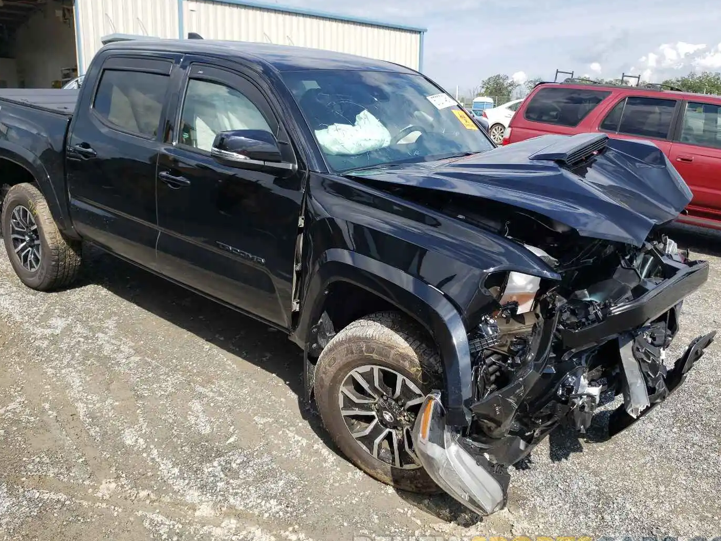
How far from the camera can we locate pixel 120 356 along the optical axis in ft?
13.2

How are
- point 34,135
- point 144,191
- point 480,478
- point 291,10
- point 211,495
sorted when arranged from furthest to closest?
point 291,10
point 34,135
point 144,191
point 211,495
point 480,478

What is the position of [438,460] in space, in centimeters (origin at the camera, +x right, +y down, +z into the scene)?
(29, 71, 230)

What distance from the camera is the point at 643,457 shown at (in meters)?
3.17

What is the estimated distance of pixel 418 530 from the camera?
2.62m

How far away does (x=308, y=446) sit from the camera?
3.16 meters

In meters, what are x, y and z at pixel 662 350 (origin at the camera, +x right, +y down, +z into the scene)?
(1.45, 0.39, 2.95)

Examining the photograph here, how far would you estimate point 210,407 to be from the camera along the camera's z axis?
11.4ft

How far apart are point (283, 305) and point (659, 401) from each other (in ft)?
6.06

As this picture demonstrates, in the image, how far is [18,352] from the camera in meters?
4.01

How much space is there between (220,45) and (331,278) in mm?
1830

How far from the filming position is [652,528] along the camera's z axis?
2665 mm

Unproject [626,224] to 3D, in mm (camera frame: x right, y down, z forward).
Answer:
(1062, -183, 2445)

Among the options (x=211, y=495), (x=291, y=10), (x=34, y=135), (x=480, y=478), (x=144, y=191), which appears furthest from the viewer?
(x=291, y=10)

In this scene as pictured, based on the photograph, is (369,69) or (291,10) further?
(291,10)

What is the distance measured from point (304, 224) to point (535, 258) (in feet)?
3.67

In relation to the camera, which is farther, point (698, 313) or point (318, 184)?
point (698, 313)

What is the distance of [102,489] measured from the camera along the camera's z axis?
9.13ft

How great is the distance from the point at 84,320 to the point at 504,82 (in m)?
42.1

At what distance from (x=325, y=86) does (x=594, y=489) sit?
2.47m

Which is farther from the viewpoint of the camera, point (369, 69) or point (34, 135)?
point (34, 135)

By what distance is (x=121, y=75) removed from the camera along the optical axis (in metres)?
4.09

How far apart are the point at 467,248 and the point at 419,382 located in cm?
59
